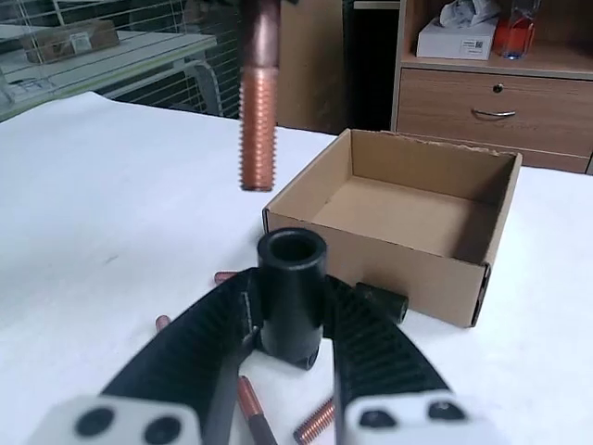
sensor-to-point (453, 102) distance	107.7 cm
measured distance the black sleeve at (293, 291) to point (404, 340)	3.5 cm
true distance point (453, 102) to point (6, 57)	108.7 cm
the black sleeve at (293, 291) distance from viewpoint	12.1 cm
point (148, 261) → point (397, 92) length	95.3 cm
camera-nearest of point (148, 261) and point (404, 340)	point (404, 340)
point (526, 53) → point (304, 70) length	58.8 cm
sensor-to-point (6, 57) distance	96.8 cm
